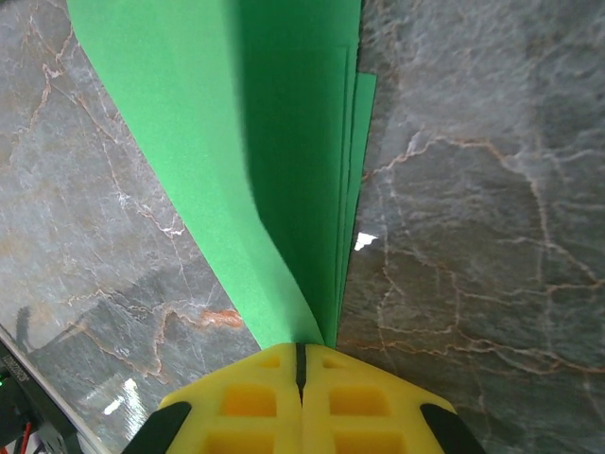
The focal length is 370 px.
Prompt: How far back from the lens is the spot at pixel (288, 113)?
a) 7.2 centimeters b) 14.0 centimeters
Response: a

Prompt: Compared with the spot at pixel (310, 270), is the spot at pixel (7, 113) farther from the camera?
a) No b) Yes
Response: b

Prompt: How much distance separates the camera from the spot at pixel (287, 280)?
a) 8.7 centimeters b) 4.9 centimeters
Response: a

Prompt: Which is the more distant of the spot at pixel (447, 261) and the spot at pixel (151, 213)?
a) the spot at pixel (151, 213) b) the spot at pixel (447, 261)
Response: a

